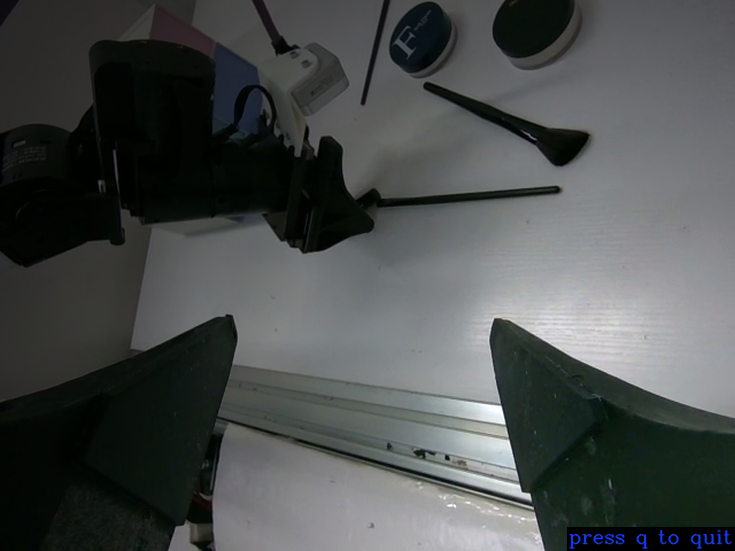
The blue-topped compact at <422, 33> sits 41.8 centimetres from the camera.
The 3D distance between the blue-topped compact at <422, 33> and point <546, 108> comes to 14.9 centimetres.
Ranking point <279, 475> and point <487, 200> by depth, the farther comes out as point <279, 475>.
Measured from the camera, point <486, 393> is 33.7 centimetres away.
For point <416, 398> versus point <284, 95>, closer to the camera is point <284, 95>.
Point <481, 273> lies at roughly 35.7 centimetres from the camera.
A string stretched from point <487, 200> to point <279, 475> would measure 33.6 centimetres.
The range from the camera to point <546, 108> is 34.8 centimetres.
